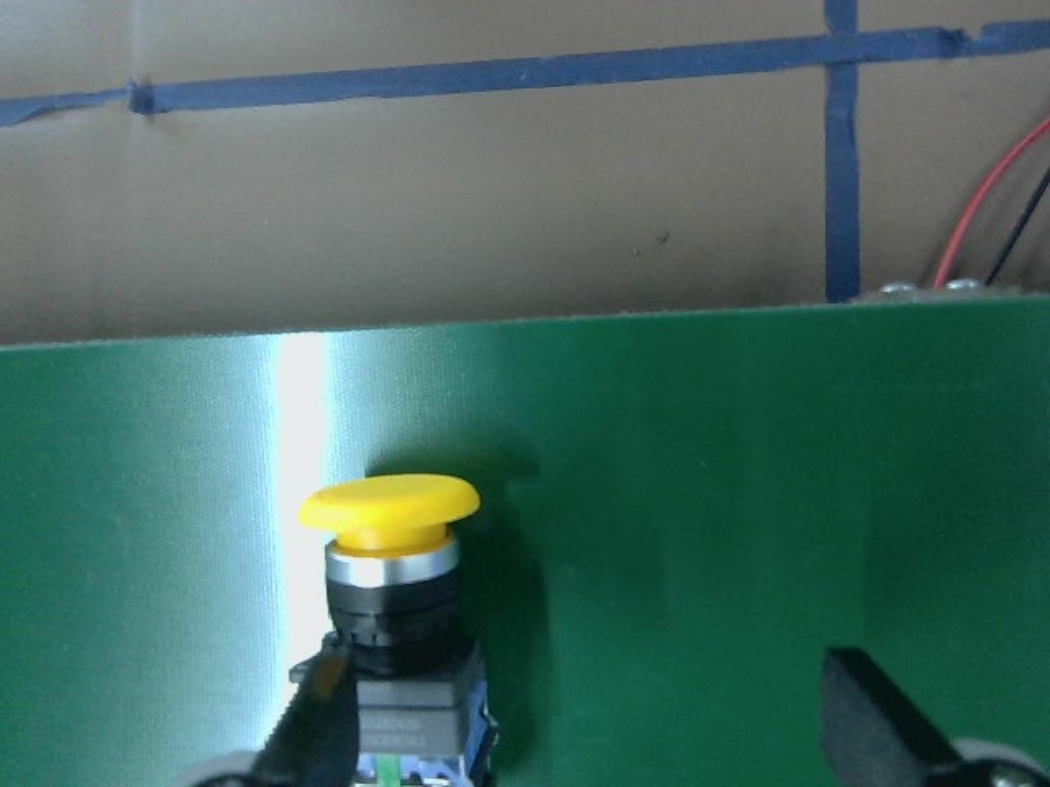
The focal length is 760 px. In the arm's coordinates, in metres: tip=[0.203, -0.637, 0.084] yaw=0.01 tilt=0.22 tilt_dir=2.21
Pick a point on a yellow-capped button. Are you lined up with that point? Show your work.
Yellow-capped button: at (381, 515)
Spot straight below the gripper: (590, 641)
Error right in the image ~ -0.043 m
Error up in the image ~ 0.032 m
Image right, in the arm's axes = (cos(yaw), sin(yaw)) = (cos(0.01), sin(0.01)) = (1.000, 0.010)
Image up, in the arm's axes = (-sin(yaw), cos(yaw)) = (-0.010, 1.000)
Move = error right * image right + error up * image up = -0.043 * (1.000, 0.010) + 0.032 * (-0.010, 1.000) = (-0.043, 0.032) m
Goal = tip + move = (0.203, -0.637) + (-0.043, 0.032) = (0.160, -0.605) m
Length of the move = sqrt((-0.043)**2 + 0.032**2) = 0.054 m
Lined up (within 0.02 m)? 0.054 >= 0.02, so no
